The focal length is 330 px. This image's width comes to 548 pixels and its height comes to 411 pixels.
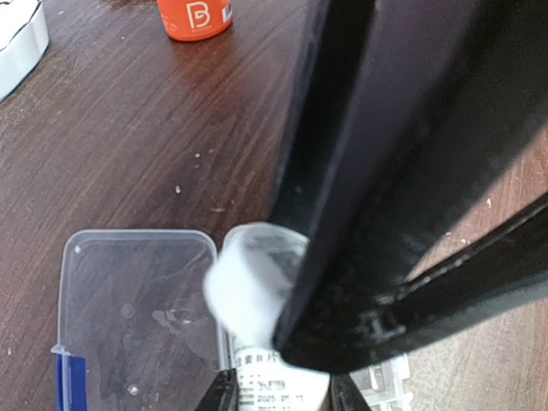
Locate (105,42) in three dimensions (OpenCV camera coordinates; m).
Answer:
(-0.139, -0.136, 0.226)

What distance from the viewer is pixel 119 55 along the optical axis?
0.708ft

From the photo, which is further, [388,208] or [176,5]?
[176,5]

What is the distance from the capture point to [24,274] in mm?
142

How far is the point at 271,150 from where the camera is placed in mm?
170

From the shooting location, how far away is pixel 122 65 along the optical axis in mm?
209

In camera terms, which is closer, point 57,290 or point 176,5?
point 57,290

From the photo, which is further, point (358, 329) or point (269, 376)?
point (269, 376)

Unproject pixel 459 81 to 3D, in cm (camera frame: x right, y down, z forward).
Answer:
(1.5, -1.0, 2.3)

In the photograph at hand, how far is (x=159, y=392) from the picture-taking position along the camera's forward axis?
0.119 m

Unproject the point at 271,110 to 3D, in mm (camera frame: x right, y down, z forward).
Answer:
(-1, -54, 183)

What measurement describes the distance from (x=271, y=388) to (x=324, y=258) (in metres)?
0.057

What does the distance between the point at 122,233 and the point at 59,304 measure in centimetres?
4.9

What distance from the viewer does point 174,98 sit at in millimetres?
191

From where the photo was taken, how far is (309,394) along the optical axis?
0.240 feet

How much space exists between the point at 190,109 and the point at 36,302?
0.455ft

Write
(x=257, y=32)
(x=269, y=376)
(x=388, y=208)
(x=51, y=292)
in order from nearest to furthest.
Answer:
(x=388, y=208) → (x=269, y=376) → (x=51, y=292) → (x=257, y=32)

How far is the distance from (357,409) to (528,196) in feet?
0.549

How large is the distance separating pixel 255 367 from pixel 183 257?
3.09 inches

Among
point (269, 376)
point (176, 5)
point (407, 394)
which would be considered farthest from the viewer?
point (176, 5)

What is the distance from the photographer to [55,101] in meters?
0.198

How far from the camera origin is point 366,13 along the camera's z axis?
4.6cm

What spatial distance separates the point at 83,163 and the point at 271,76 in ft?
0.414
